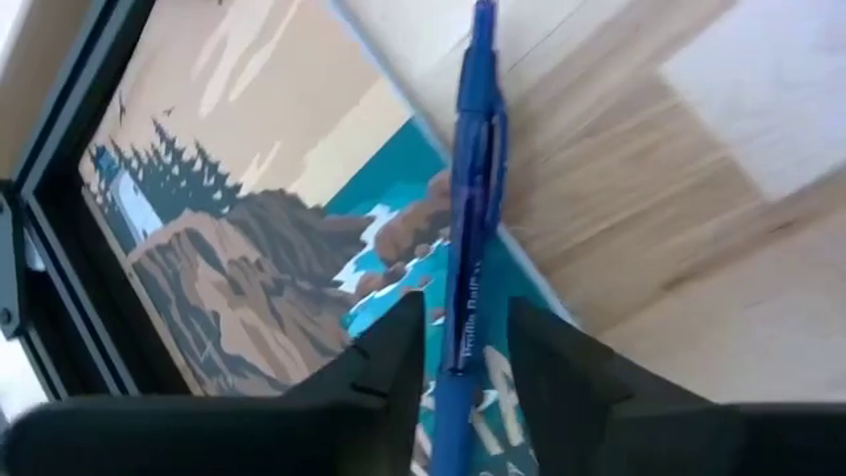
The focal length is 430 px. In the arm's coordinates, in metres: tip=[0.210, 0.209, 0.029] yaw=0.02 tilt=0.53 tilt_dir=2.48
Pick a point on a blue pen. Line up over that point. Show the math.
Blue pen: pixel (471, 226)
Where the gripper would land: (480, 309)
Offset right in the image: about -0.002 m
Offset up in the image: about 0.023 m
Image right, in the arm's axes = (cos(yaw), sin(yaw)) = (cos(0.02), sin(0.02)) = (1.000, 0.020)
Image up, in the arm's axes = (-sin(yaw), cos(yaw)) = (-0.020, 1.000)
Move = offset right * image right + offset up * image up = -0.002 * (1.000, 0.020) + 0.023 * (-0.020, 1.000) = (-0.002, 0.023) m
New position = tip + move = (0.210, 0.209) + (-0.002, 0.023) = (0.208, 0.232) m
Length of the move = sqrt((-0.002)^2 + 0.023^2) = 0.023 m
Already lined up (within 0.02 m)? 0.023 >= 0.02, so no
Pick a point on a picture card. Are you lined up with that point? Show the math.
Picture card: pixel (238, 238)
Where the gripper would land: (480, 309)
Offset right in the image: about -0.114 m
Offset up in the image: about 0.019 m
Image right, in the arm's axes = (cos(yaw), sin(yaw)) = (cos(0.02), sin(0.02)) = (1.000, 0.020)
Image up, in the arm's axes = (-sin(yaw), cos(yaw)) = (-0.020, 1.000)
Move = offset right * image right + offset up * image up = -0.114 * (1.000, 0.020) + 0.019 * (-0.020, 1.000) = (-0.114, 0.017) m
New position = tip + move = (0.210, 0.209) + (-0.114, 0.017) = (0.096, 0.226) m
Length of the move = sqrt((-0.114)^2 + 0.017^2) = 0.115 m
Lined up (within 0.02 m)? 0.115 >= 0.02, so no
